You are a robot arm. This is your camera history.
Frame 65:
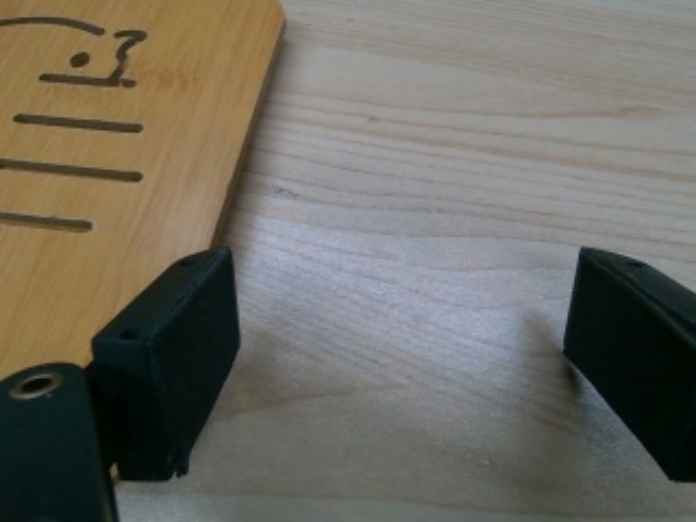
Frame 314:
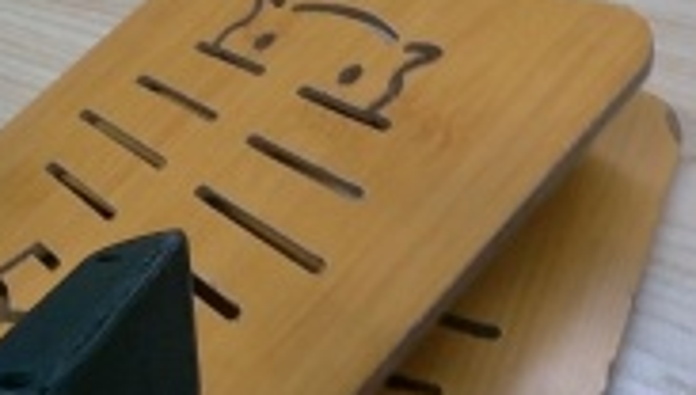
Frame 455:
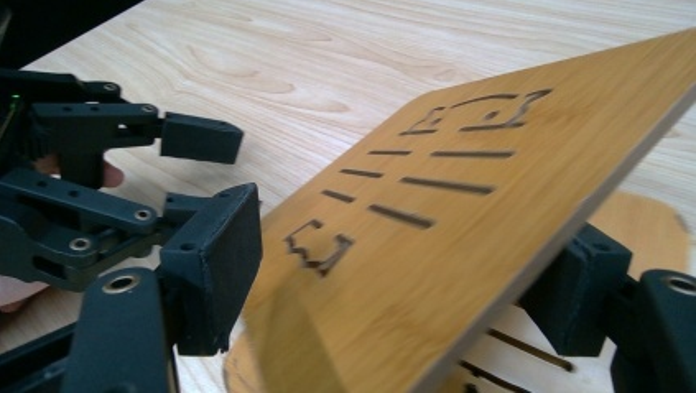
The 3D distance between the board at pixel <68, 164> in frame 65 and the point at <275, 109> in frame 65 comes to 0.057 metres.
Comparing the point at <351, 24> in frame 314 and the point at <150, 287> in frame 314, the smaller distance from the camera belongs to the point at <150, 287> in frame 314.
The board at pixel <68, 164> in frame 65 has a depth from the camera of 0.126 metres.
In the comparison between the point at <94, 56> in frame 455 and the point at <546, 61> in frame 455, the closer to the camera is the point at <546, 61> in frame 455.
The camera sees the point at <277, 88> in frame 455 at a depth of 0.259 metres.
